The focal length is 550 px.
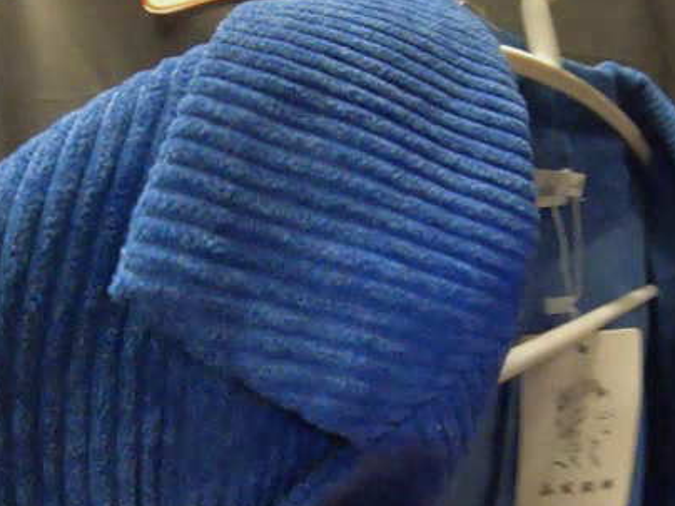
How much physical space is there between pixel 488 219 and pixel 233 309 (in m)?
0.040

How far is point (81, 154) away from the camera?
0.228 ft

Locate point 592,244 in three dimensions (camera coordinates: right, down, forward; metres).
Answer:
(0.095, -0.007, 0.184)

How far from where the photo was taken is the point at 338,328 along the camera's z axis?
7.1cm

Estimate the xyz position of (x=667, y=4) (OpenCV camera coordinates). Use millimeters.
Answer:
(413, -380, 514)

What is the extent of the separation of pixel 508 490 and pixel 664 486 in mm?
118

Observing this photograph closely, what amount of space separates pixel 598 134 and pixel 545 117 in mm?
35

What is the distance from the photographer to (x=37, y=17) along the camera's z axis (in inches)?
21.92

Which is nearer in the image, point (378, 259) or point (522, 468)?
point (378, 259)

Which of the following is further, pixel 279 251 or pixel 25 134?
pixel 25 134

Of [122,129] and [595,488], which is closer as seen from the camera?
[122,129]

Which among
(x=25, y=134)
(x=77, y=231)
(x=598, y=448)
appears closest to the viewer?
(x=77, y=231)

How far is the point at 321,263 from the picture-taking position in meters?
0.072

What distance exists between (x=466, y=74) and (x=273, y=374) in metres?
0.063

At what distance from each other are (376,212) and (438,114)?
0.022m

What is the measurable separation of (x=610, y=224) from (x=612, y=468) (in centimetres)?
11.0

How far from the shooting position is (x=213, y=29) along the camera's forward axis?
548mm

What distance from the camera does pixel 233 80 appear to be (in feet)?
0.229

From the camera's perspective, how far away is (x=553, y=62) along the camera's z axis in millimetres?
150

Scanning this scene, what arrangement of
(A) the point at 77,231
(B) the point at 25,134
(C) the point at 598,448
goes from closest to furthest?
(A) the point at 77,231 < (C) the point at 598,448 < (B) the point at 25,134

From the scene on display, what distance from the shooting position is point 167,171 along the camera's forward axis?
0.218ft

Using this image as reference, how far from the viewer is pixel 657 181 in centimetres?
20.4

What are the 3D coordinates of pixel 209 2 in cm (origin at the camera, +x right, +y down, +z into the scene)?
(-14.1, -33.8, 55.0)
